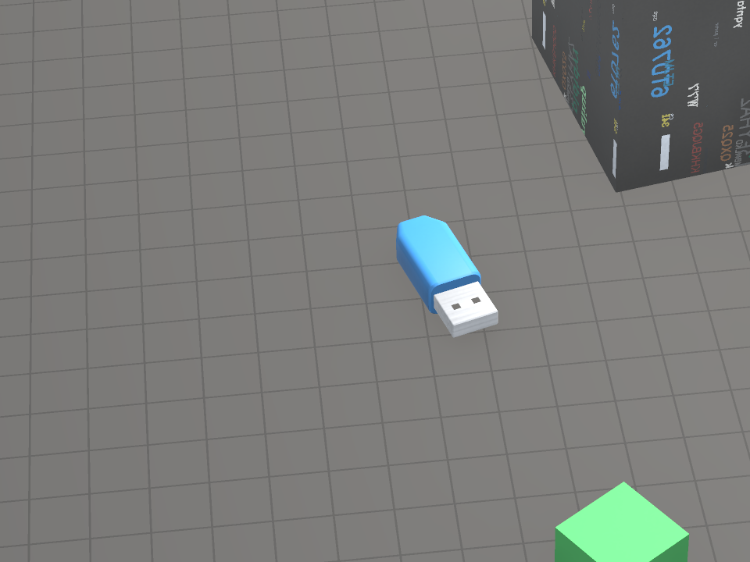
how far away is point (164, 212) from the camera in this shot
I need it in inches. 25.8 in
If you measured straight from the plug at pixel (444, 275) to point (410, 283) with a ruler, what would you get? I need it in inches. 0.6 in
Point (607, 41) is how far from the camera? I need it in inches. 24.8 in
